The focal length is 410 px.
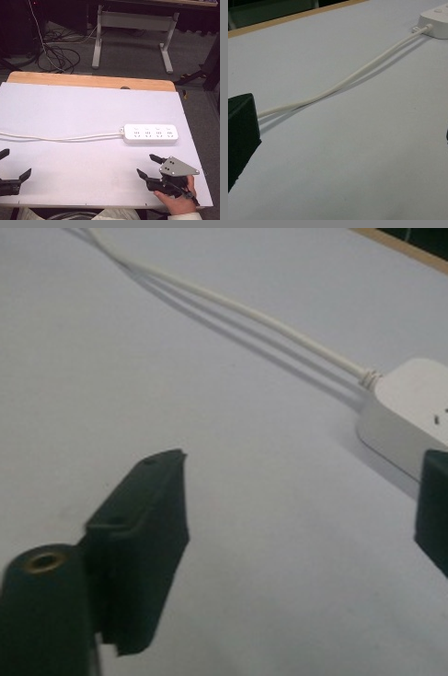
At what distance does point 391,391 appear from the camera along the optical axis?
212mm

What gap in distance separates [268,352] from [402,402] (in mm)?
105

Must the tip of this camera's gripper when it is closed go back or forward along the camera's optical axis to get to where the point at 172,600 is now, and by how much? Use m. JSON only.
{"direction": "forward", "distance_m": 0.052}

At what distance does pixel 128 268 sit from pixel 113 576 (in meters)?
0.33

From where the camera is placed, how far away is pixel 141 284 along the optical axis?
0.33 meters

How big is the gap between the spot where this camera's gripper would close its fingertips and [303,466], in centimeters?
10.5

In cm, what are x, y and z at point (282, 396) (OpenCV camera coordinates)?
(3.7, -3.4, 24.9)

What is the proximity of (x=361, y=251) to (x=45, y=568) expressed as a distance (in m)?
0.46

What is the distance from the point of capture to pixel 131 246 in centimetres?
37.9

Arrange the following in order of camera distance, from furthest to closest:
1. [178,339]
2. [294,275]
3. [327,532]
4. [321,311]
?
1. [294,275]
2. [321,311]
3. [178,339]
4. [327,532]

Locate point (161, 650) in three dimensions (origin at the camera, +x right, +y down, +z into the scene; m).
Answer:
(-0.023, 0.073, 0.150)

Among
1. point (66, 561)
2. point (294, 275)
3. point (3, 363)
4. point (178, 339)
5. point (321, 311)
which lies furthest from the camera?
point (294, 275)

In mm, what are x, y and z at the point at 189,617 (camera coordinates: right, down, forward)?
(-13, 64, 159)

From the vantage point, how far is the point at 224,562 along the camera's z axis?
6.86 inches

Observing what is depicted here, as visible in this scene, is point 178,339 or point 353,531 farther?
point 178,339

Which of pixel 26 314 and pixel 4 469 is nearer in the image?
pixel 4 469

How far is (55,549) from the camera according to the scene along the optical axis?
0.227 feet

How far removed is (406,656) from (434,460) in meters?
0.10

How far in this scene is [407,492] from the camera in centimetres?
20.5

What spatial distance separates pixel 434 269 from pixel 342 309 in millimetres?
157

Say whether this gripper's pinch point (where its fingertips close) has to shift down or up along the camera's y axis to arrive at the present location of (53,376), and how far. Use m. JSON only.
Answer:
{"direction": "up", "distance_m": 0.053}

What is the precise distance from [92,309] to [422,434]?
0.786 feet

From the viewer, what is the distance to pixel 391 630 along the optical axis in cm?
15.8

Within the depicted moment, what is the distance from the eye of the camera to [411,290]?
0.37 m

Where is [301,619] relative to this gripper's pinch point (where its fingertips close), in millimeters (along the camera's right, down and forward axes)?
(13, 58, 49)

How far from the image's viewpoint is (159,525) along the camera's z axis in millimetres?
80
